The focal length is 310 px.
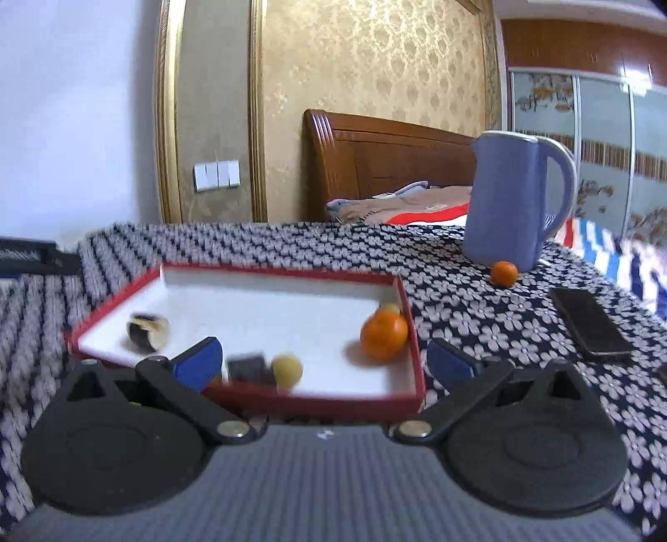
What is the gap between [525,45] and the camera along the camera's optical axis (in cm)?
222.8

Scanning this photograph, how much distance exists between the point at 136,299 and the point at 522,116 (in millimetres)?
3763

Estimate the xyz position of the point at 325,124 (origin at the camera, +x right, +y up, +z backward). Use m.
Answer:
(0.004, 0.612, -1.267)

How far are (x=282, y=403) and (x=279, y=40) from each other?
4.523 ft

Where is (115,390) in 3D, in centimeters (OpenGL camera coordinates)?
(-5.3, -3.2, -6.1)

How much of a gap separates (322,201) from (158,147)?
70.2 cm

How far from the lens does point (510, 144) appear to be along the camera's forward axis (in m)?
0.41

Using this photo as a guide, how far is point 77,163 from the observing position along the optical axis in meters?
0.78

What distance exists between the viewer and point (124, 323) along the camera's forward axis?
0.30 meters

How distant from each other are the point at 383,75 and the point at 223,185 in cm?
109.7

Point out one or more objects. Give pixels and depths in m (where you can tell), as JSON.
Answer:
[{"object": "smaller yellowish fruit", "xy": [391, 309]}, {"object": "small orange", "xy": [503, 273], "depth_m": 0.398}, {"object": "large orange", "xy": [384, 336], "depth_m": 0.258}, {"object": "blue jug", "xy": [513, 204], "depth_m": 0.436}, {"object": "wooden headboard", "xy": [375, 154], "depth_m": 1.455}, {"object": "flowered cloth", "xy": [459, 300], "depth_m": 0.361}]

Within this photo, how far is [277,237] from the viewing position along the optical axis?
1.989ft

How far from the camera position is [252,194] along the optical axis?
117.8 cm

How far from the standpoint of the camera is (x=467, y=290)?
39.4cm

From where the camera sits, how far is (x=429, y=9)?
153.6cm

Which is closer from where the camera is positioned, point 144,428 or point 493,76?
point 144,428

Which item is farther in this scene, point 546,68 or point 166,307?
point 546,68

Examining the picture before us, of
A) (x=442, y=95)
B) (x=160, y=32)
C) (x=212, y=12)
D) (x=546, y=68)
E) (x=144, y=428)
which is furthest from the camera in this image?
(x=546, y=68)
